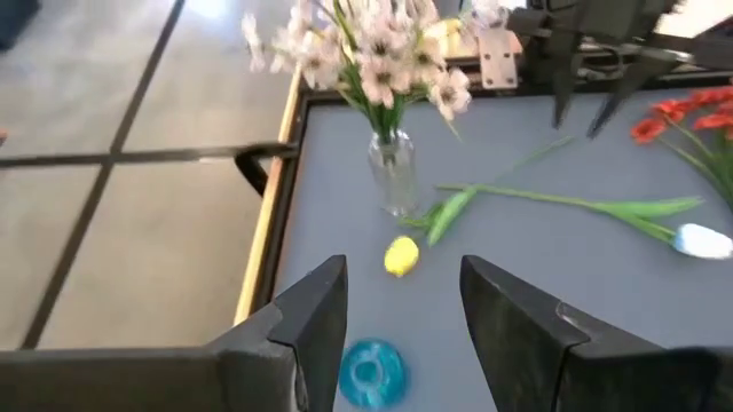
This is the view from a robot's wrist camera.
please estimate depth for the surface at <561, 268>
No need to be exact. 438 mm
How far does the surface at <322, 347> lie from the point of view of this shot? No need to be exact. 74 mm
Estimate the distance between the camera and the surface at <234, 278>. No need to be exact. 1420 mm
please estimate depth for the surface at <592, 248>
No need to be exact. 443 mm
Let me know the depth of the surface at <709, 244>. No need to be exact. 396 mm
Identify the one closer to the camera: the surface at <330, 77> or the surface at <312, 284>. the surface at <312, 284>
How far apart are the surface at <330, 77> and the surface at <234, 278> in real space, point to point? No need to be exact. 1298 mm
